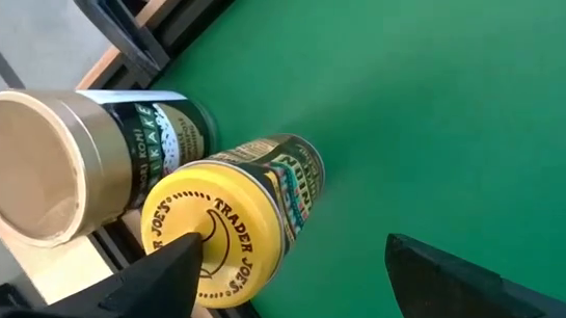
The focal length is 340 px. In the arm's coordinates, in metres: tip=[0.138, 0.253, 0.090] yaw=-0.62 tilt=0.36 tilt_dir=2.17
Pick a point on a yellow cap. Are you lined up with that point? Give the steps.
Yellow cap: at (219, 234)
Going straight down, the gripper lands at: (284, 248)
Gap right in the image ≈ -0.015 m
Gap up in the image ≈ 0.009 m
Image right, in the arm's axes = (cos(yaw), sin(yaw)) = (cos(-0.62), sin(-0.62)) = (0.814, -0.581)
Image up, in the arm's axes = (-sin(yaw), cos(yaw)) = (0.581, 0.814)
Move = gap right · image right + gap up · image up = -0.015 · (0.814, -0.581) + 0.009 · (0.581, 0.814) = (-0.007, 0.016) m
Target = tip + move = (0.138, 0.253) + (-0.007, 0.016) = (0.131, 0.269) m
Distance to move = √((-0.007)² + 0.016²) = 0.017 m
Lined up (within 0.02 m)? 0.017 < 0.02, so yes
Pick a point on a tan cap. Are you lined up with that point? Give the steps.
Tan cap: at (27, 165)
Going straight down, the gripper lands at: (284, 248)
Gap right in the image ≈ -0.085 m
Gap up in the image ≈ 0.026 m
Image right, in the arm's axes = (cos(yaw), sin(yaw)) = (cos(-0.62), sin(-0.62)) = (0.814, -0.581)
Image up, in the arm's axes = (-sin(yaw), cos(yaw)) = (0.581, 0.814)
Move = gap right · image right + gap up · image up = -0.085 · (0.814, -0.581) + 0.026 · (0.581, 0.814) = (-0.054, 0.071) m
Target = tip + move = (0.138, 0.253) + (-0.054, 0.071) = (0.084, 0.324) m
Distance to move = √((-0.054)² + 0.071²) = 0.089 m
Lined up (within 0.02 m)? 0.089 ≥ 0.02, so no
